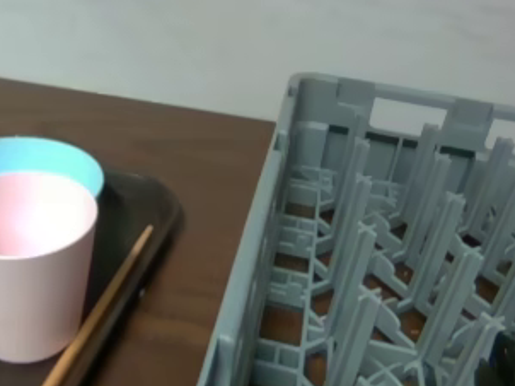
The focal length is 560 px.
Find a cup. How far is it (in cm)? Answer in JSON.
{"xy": [19, 217], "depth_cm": 30.5}
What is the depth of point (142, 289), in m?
0.356
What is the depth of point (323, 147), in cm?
49.0
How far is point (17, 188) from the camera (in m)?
0.300
